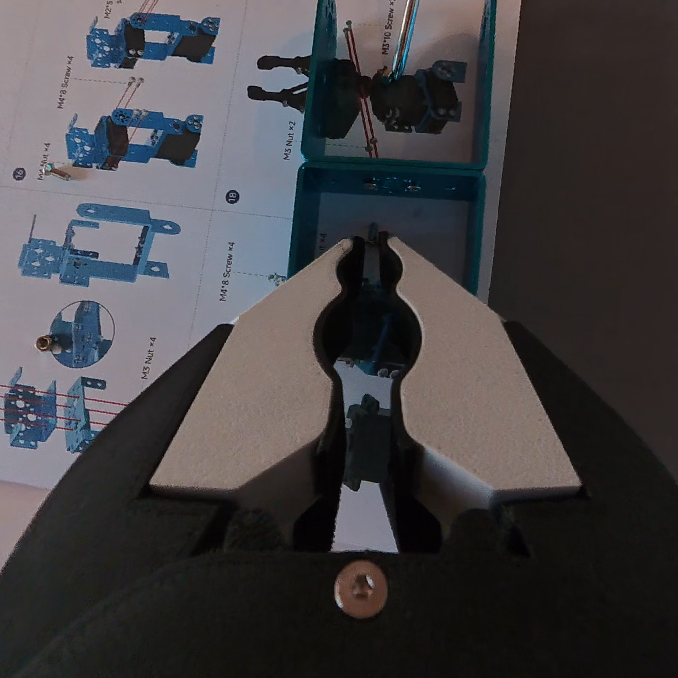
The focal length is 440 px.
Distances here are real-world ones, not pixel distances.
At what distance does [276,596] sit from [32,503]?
0.15 meters

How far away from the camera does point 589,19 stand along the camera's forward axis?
13.7 centimetres

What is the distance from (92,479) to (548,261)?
137mm

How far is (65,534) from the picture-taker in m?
0.07

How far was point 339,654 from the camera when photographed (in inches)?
1.99

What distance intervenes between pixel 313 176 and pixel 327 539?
0.12 metres

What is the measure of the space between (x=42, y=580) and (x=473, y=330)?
78 mm

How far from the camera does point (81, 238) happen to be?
0.17m

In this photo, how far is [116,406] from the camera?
0.553ft

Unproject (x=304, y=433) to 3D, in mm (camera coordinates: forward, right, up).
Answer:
(76, -5, -14)

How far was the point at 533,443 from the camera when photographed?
0.07 meters

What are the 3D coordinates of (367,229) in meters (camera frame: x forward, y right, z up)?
(0.152, 0.011, 0.040)

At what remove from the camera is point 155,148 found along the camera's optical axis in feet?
0.54

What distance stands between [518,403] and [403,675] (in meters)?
0.04

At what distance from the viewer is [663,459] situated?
0.14m

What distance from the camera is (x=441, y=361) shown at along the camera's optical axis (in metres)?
0.09

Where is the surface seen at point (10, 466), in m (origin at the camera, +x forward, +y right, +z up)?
(0.175, -0.114, -0.042)
